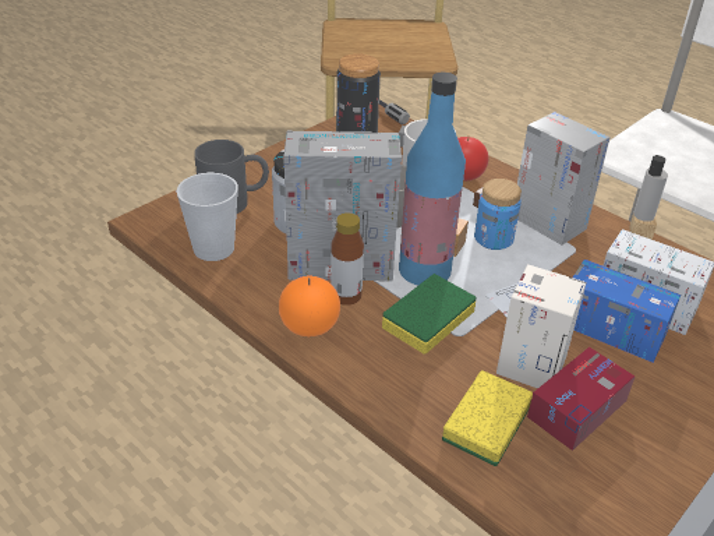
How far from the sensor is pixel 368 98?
4.410 ft

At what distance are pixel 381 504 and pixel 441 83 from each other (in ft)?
3.682

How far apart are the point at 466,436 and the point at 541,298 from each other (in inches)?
7.03

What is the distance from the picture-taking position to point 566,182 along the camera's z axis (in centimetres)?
112.0

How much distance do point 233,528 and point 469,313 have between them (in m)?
0.928

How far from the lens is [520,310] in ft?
2.951

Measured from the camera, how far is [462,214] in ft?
4.057

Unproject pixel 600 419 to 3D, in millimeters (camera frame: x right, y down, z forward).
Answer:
(281, 174, 905)

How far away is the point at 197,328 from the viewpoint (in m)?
2.177

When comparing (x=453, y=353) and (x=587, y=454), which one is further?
(x=453, y=353)

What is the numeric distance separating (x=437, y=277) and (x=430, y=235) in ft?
0.216

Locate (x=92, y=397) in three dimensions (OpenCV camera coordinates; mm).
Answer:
(-666, 325, 1978)

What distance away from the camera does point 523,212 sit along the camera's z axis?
121.1 cm

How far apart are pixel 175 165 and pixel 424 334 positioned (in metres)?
2.037

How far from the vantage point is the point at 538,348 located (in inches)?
36.23

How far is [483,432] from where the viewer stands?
0.875m

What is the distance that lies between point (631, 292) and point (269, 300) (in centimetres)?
47.5

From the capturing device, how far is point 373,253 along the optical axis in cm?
107.2

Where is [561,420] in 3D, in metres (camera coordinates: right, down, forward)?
(0.230, 0.171, 0.879)
